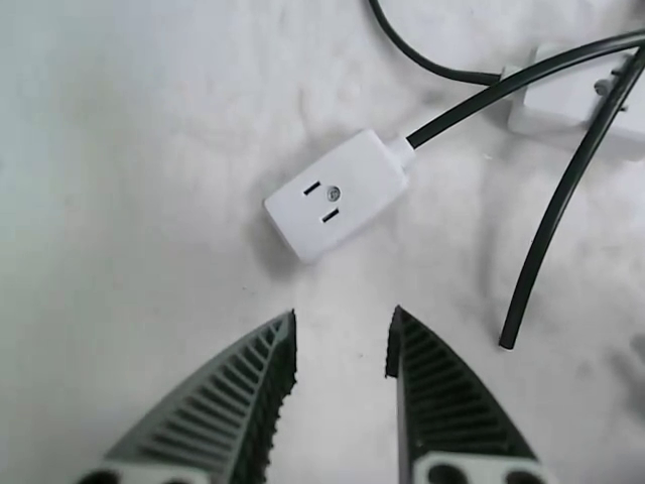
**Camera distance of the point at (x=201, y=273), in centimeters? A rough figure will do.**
The point at (x=201, y=273) sits about 17 centimeters away.

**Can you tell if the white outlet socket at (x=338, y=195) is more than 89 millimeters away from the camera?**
Yes

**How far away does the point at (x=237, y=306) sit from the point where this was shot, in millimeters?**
I'd say 164 millimeters.

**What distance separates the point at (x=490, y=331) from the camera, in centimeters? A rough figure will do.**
Close to 15 centimeters.

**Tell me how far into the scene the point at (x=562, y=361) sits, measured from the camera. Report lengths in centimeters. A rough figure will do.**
Roughly 15 centimeters from the viewpoint.

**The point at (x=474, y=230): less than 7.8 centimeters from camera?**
No

